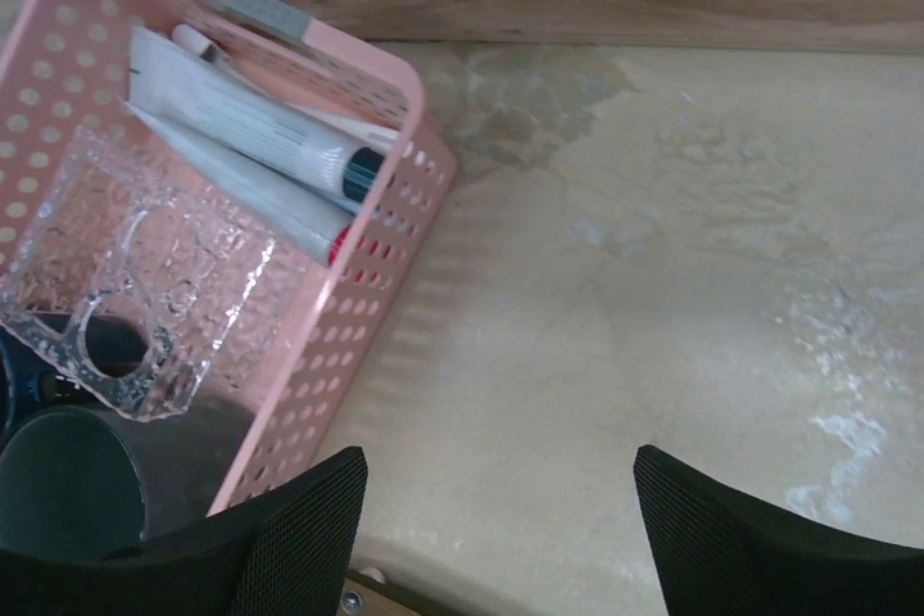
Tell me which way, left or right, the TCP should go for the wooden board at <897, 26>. right
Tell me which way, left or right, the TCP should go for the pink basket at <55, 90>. left
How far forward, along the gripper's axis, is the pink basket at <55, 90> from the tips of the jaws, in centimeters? around 20.9 cm
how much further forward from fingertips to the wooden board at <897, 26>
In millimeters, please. around 186 mm
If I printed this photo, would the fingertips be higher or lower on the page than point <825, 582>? higher
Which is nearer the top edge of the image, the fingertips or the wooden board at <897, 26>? the wooden board at <897, 26>
